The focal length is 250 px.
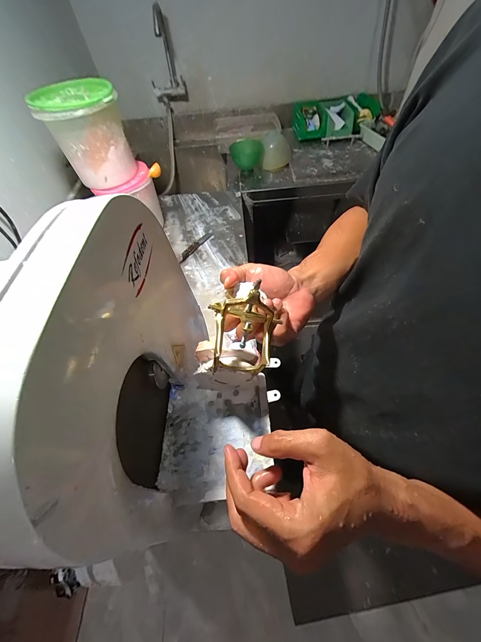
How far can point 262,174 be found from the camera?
0.93 meters

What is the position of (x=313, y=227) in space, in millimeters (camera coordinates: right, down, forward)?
(310, -394, 1074)

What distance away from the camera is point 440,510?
0.20 meters

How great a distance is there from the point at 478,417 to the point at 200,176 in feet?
4.36

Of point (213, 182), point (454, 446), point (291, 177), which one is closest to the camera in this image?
point (454, 446)

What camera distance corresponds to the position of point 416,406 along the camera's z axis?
219mm

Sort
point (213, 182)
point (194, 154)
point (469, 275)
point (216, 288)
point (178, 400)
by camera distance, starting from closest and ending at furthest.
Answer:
point (469, 275) < point (178, 400) < point (216, 288) < point (194, 154) < point (213, 182)

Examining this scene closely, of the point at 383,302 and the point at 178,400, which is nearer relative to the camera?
the point at 383,302

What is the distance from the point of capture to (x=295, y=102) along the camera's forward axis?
109.5 centimetres

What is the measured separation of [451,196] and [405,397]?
0.543 feet

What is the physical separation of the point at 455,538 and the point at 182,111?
1.41 m

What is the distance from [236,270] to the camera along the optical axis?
0.32 meters

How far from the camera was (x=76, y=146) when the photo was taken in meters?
0.54

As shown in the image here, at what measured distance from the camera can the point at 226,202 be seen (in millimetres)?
839

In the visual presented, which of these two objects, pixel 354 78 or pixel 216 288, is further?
pixel 354 78

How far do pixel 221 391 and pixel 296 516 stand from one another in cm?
15.6

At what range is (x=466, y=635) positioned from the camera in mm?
904

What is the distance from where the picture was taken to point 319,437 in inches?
7.89

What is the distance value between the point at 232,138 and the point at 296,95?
367 millimetres

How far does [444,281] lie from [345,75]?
143.9 cm

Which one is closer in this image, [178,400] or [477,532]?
[477,532]

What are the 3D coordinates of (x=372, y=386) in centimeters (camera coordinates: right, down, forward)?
(14.4, 7.2, 27.7)

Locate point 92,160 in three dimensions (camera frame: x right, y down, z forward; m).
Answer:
(-0.333, -0.361, 0.570)
